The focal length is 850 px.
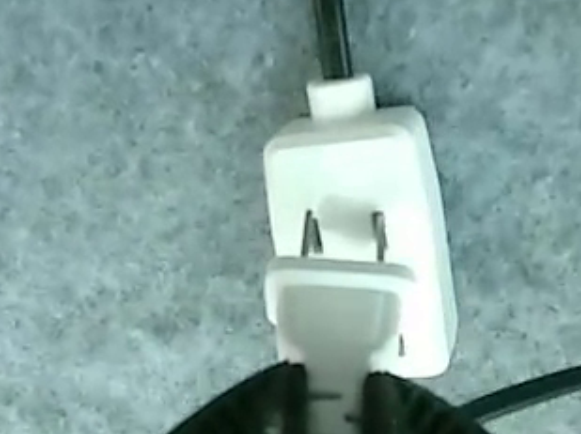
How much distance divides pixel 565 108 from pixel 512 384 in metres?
0.062

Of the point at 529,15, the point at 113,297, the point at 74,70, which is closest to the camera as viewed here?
the point at 529,15

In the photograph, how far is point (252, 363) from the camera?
0.188 meters

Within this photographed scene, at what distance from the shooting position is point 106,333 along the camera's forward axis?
19.2 centimetres

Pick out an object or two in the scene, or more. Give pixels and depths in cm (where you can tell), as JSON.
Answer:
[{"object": "white socket", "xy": [397, 166], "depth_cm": 14.5}, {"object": "white plug", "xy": [335, 316]}]

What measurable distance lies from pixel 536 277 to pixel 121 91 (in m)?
0.089

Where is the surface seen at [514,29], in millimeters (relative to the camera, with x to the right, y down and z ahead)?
(39, -33, 146)

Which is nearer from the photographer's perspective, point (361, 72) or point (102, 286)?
point (361, 72)

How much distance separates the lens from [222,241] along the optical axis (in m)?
0.177

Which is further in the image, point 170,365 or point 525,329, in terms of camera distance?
point 170,365

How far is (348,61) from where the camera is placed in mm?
153

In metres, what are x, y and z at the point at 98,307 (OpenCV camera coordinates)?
(-0.041, 0.020, 0.190)

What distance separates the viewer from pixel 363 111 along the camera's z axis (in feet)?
0.491

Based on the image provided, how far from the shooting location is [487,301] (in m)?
0.170

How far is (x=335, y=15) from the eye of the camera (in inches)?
5.89

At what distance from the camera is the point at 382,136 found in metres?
0.144

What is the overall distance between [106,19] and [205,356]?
74 mm

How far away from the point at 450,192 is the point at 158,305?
6.8 cm
